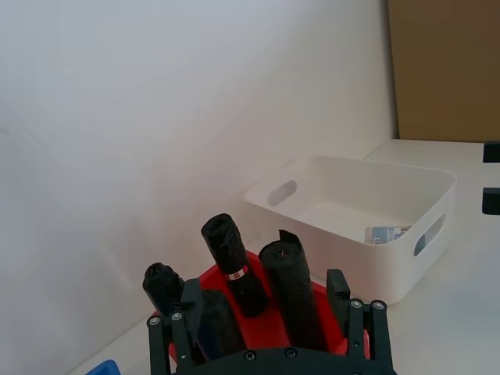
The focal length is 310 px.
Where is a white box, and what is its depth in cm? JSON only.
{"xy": [323, 198], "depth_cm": 65.3}
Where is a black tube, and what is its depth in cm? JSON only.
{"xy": [283, 261], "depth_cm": 29.5}
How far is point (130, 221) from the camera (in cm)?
47.9
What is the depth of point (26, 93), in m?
0.382
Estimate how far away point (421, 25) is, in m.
0.696
